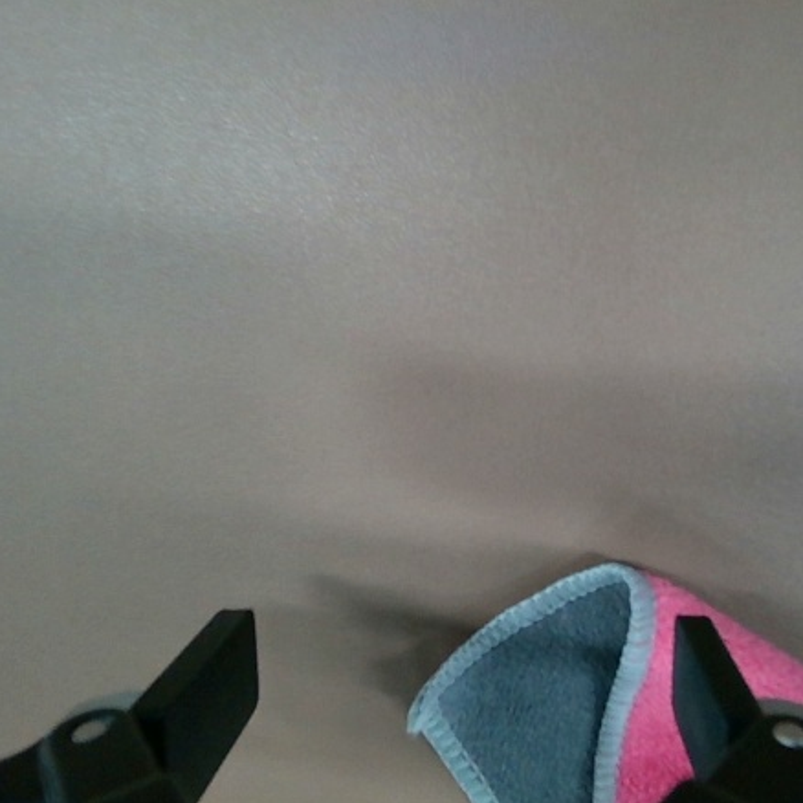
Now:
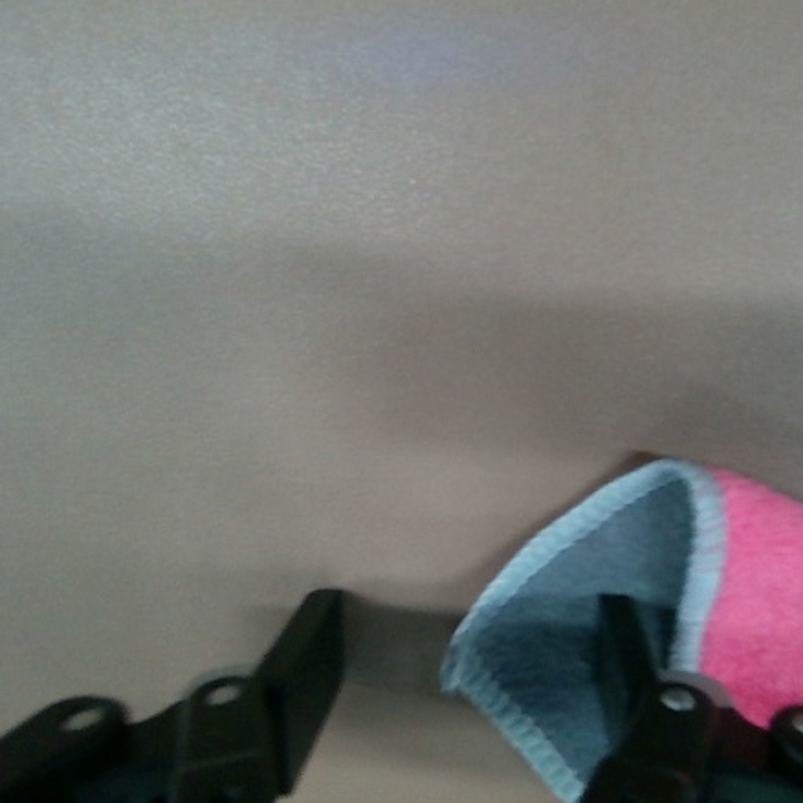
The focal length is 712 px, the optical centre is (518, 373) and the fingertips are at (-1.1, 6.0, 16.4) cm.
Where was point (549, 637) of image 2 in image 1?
[502, 700]
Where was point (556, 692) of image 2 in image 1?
[503, 747]
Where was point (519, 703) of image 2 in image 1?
[471, 753]
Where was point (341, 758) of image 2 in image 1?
[311, 754]
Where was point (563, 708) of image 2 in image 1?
[507, 762]
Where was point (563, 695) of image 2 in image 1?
[508, 751]
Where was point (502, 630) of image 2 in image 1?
[463, 689]
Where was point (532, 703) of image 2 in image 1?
[481, 754]
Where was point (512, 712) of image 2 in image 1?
[464, 759]
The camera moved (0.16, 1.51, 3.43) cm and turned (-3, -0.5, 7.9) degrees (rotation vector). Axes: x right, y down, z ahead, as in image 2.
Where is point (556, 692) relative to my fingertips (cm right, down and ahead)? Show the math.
In image 1: (503, 747)
Lens distortion: small
Without the rotation = (503, 747) rotated by (3, 0.5, -7.9) degrees = (557, 699)
Parallax in y = 699 − 692 = 7 px, too small to triangulate
Estimated depth ≈ 14.6 cm
Right of the camera = (x − centre x) × depth / focal length = (556 − 518) × 14.6 / 712 = 0.8 cm
Down from the camera = (y − centre y) × depth / focal length = (692 − 373) × 14.6 / 712 = 6.5 cm
From the fingertips = (right, down, depth) − fingertips = (0.8, 6.5, 14.6) − (-1.1, 6.0, 16.4) = (1.9, 0.5, -1.8) cm
Is that point where the fingertips would close? yes
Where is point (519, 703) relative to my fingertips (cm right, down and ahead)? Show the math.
In image 1: (471, 753)
Lens distortion: small
Without the rotation = (471, 753) rotated by (3, 0.5, -7.9) degrees = (527, 709)
Parallax in x = 527 − 519 = 8 px, too small to triangulate
Estimated depth ≈ 14.5 cm
Right of the camera = (x − centre x) × depth / focal length = (519 − 518) × 14.5 / 712 = 0.0 cm
Down from the camera = (y − centre y) × depth / focal length = (703 − 373) × 14.5 / 712 = 6.7 cm
From the fingertips = (right, down, depth) − fingertips = (0.0, 6.7, 14.5) − (-1.1, 6.0, 16.4) = (1.1, 0.7, -1.9) cm
Is that point where the fingertips would close? yes
